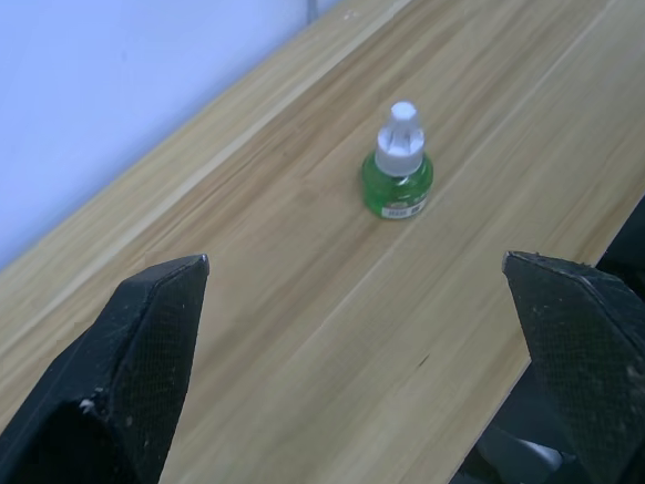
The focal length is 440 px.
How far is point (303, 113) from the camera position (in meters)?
0.342

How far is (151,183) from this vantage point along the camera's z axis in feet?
1.077

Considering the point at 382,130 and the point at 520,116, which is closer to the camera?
the point at 382,130

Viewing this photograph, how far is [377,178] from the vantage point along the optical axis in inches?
9.99

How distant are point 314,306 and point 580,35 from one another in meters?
0.302

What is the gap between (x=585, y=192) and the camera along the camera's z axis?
0.278m

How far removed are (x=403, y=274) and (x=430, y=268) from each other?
16 millimetres

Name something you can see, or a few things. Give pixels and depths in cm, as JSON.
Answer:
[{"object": "new bottle", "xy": [399, 174], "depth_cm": 24.6}]

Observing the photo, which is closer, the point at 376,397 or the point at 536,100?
the point at 376,397

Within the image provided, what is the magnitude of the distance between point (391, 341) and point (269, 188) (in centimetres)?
13.5

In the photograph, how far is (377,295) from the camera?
0.860 ft

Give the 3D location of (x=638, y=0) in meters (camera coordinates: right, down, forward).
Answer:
(0.261, -0.199, 0.358)

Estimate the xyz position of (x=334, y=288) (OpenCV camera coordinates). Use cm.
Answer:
(0.7, 2.8, 26.8)

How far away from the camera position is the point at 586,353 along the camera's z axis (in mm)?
73

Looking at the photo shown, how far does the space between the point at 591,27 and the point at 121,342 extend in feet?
1.377

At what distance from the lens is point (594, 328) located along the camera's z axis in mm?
71

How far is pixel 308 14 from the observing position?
1.284ft

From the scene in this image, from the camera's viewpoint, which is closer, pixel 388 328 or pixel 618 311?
pixel 618 311
